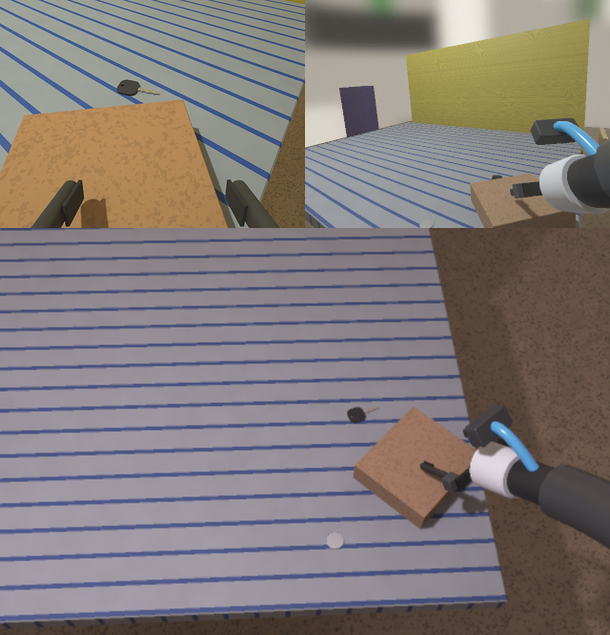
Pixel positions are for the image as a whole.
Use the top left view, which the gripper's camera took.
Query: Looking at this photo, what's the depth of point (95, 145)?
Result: It's 141 mm away.
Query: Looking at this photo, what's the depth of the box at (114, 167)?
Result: It's 130 mm away.
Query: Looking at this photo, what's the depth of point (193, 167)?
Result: It's 130 mm away.
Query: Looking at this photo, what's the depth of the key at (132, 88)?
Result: It's 238 mm away.
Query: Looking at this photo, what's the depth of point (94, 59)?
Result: It's 288 mm away.
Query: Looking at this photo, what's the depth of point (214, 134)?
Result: It's 195 mm away.
